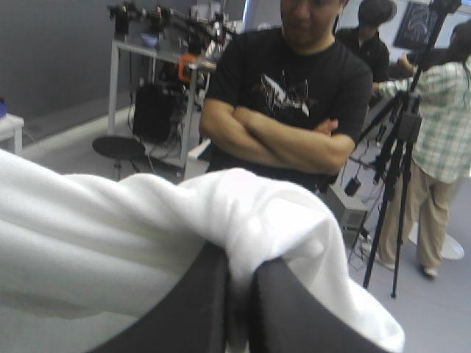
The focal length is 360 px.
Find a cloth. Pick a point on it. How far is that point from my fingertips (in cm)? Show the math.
Where the fingertips would meet: at (238, 254), depth ≈ 12.2 cm
Cloth: at (442, 148), depth ≈ 189.3 cm
Ahead = object depth - fingertip depth = 189.3 - 12.2 = 177.1 cm
Right of the fingertips ≈ 107.2 cm
Down from the fingertips ≈ -8.7 cm
Total distance = √(ahead² + right² + down²) = √(177.1² + 107.2² + (-8.7)²) = 207.2 cm
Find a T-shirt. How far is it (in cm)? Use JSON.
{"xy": [302, 91], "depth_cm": 98.3}
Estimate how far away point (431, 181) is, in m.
2.04
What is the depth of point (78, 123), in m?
3.63
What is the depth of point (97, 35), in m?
3.47
